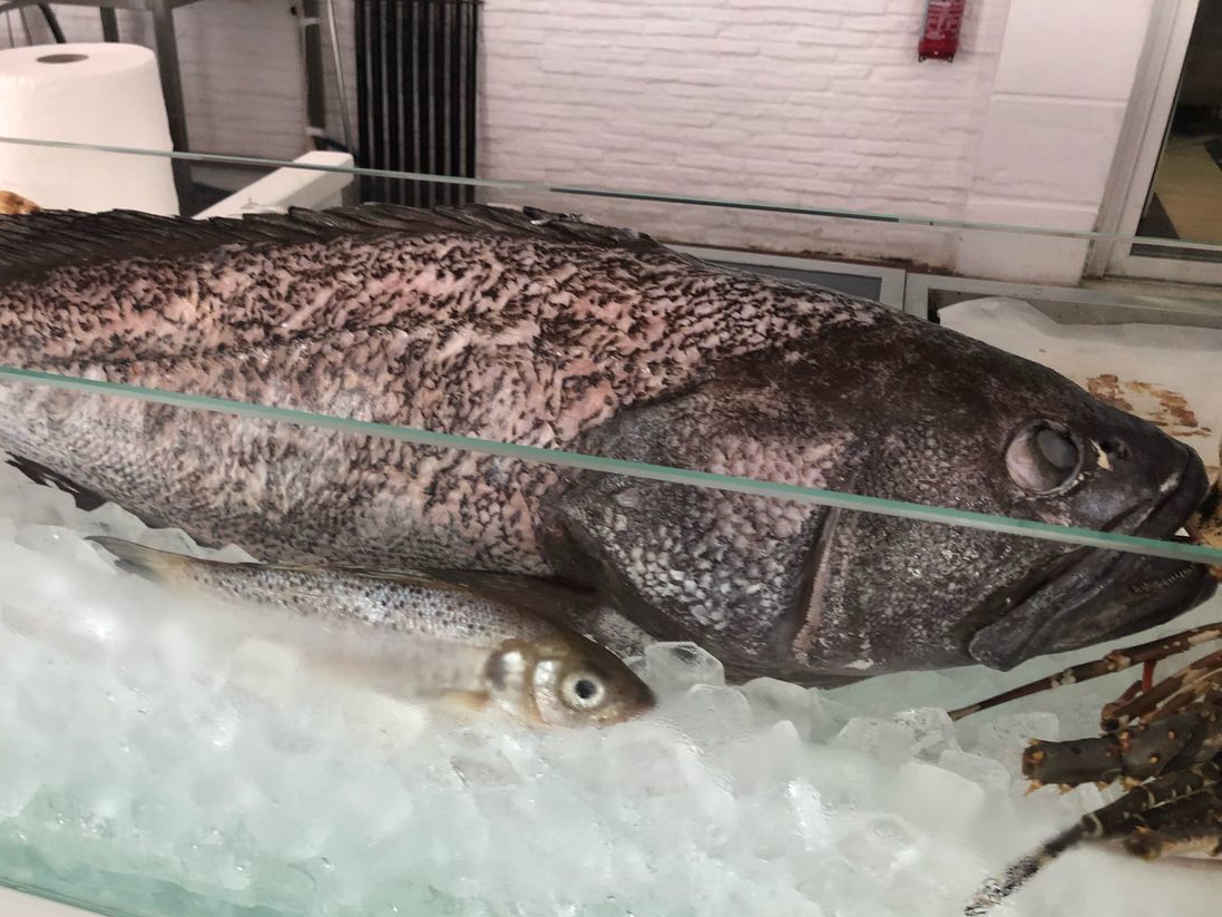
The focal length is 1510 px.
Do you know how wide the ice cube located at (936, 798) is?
26 mm

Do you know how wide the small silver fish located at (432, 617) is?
50 mm

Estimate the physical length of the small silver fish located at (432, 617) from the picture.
254 mm

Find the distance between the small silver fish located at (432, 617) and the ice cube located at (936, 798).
227 mm

